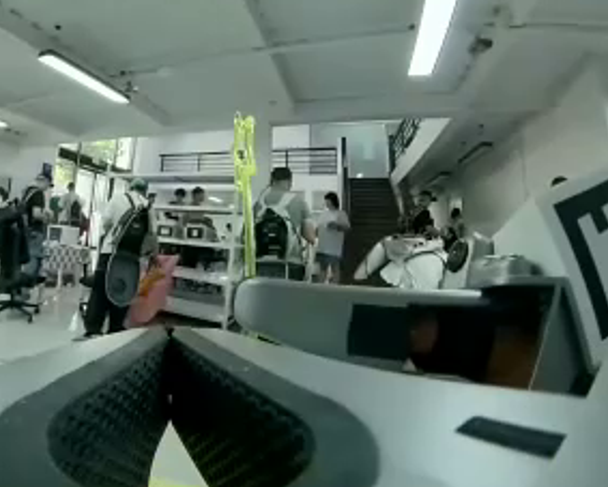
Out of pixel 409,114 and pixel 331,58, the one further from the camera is pixel 409,114.
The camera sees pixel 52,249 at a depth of 3.52 m.
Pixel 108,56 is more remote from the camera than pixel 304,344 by 2.46 m.
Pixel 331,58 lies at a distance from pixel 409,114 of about 1.46 m.
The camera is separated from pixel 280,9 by 2.31 m.
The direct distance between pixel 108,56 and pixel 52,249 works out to 2.76 m.
